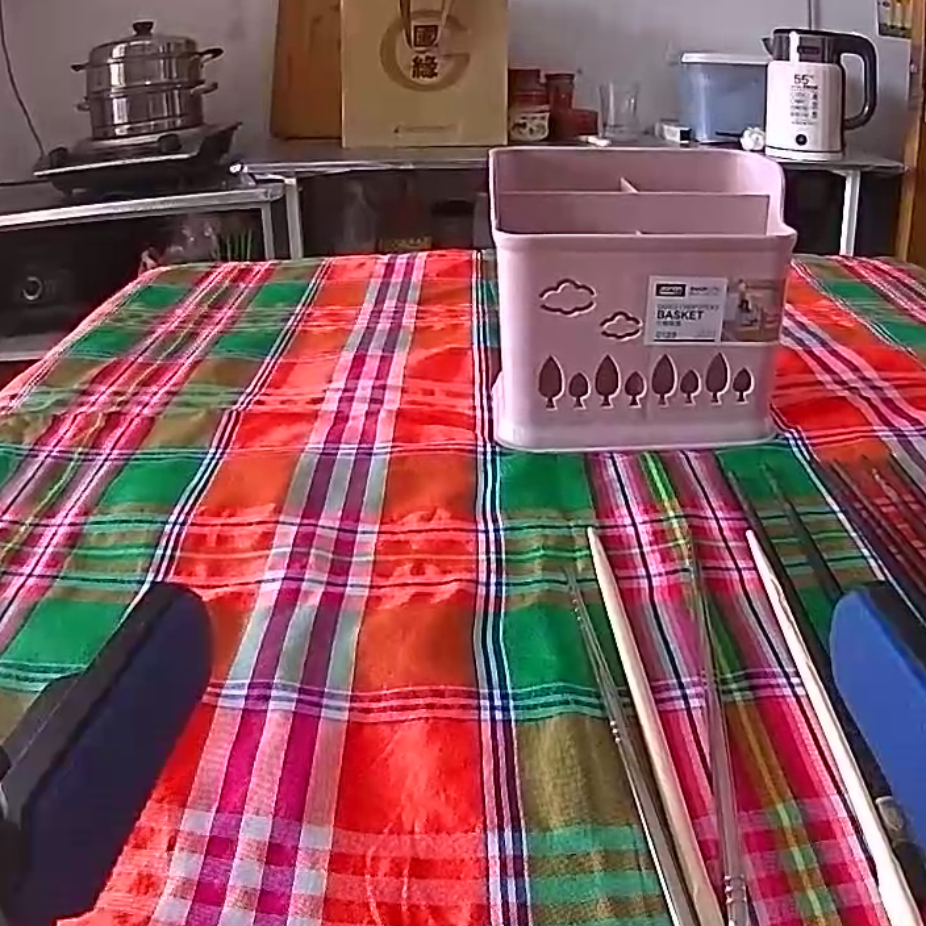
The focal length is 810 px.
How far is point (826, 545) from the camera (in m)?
0.32
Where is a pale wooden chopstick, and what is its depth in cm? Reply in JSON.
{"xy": [610, 589], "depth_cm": 29.3}
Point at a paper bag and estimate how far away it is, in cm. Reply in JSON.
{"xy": [428, 55], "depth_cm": 141.5}
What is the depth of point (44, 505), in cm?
33.9
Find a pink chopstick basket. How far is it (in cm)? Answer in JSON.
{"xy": [639, 263], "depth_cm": 37.5}
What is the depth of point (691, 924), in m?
0.16
